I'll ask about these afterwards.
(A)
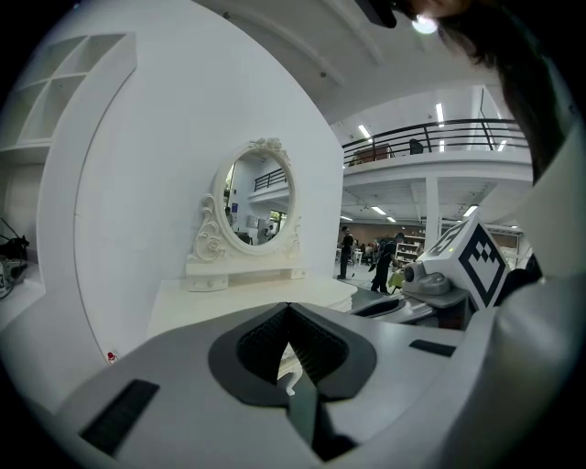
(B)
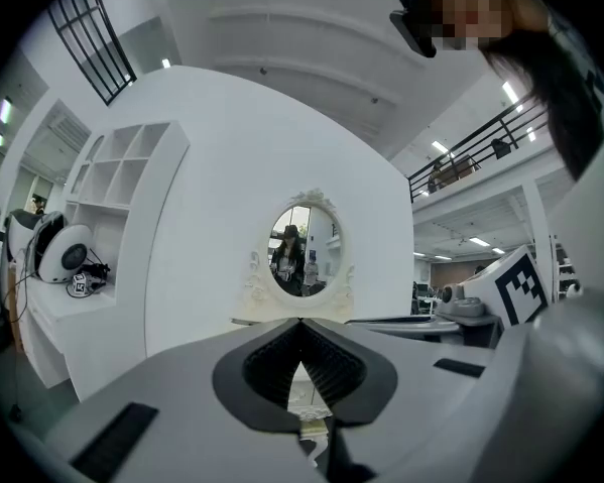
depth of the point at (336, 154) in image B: 108.5 cm
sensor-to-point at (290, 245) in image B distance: 89.3 cm
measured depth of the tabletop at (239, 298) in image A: 51.1 cm
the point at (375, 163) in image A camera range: 253.1 cm
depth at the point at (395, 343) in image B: 5.9 cm
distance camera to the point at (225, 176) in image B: 90.2 cm
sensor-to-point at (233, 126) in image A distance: 63.6 cm
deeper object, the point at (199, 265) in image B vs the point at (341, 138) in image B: The point at (341, 138) in image B
